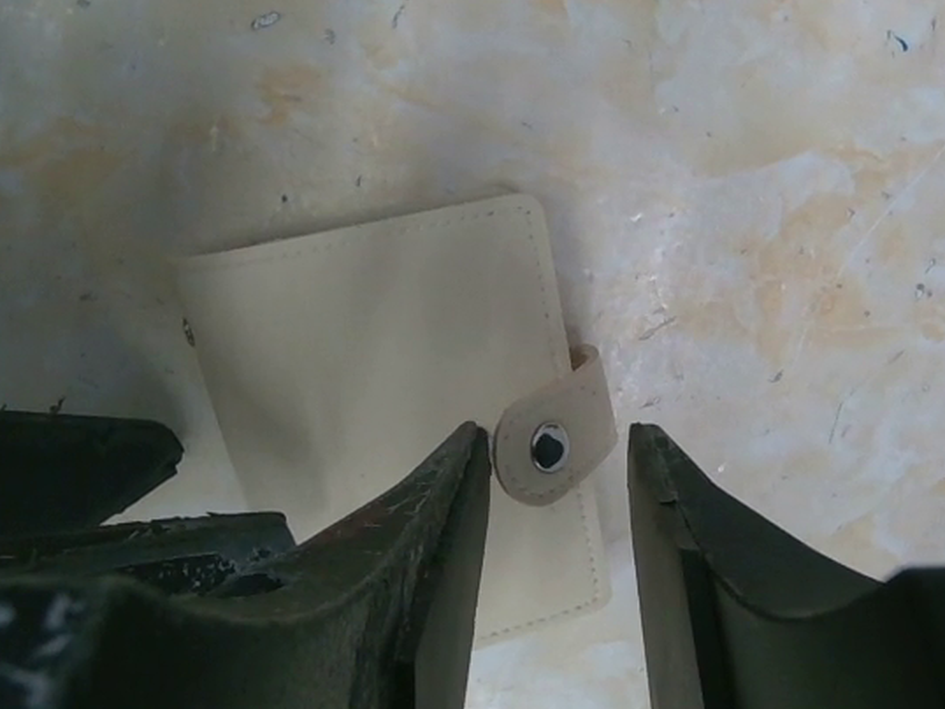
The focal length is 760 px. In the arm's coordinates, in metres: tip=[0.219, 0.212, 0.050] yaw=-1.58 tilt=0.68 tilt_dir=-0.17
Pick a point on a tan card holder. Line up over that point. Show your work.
Tan card holder: at (382, 334)
Where the gripper would land: (560, 432)
Error right in the image ≈ -0.035 m
Error up in the image ≈ 0.017 m
Image right, in the arm's axes = (cos(yaw), sin(yaw)) = (cos(-1.58), sin(-1.58)) = (-0.009, -1.000)
Image up, in the arm's axes = (-sin(yaw), cos(yaw)) = (1.000, -0.009)
Move = error right × image right + error up × image up = -0.035 × (-0.009, -1.000) + 0.017 × (1.000, -0.009) = (0.017, 0.035) m
New position = tip + move = (0.219, 0.212) + (0.017, 0.035) = (0.236, 0.247) m
Distance to move = √(0.017² + 0.035²) = 0.039 m
Lined up before moving (within 0.02 m)? 0.039 ≥ 0.02, so no
